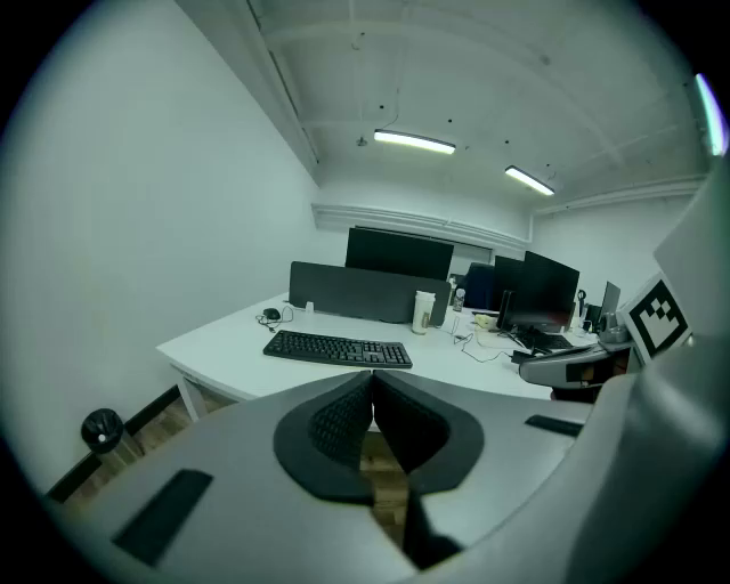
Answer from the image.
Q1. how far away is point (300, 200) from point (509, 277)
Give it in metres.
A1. Approx. 3.007 metres.

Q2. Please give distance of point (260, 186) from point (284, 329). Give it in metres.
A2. Approx. 1.732 metres.

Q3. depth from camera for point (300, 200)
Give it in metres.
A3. Approx. 2.630 metres.

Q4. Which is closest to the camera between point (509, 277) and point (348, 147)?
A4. Point (509, 277).

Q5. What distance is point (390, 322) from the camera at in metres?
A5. Approx. 0.889 metres.

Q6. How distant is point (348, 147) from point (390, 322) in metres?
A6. Approx. 3.603 metres.

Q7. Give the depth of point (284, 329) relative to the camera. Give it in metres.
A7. Approx. 0.643 metres.

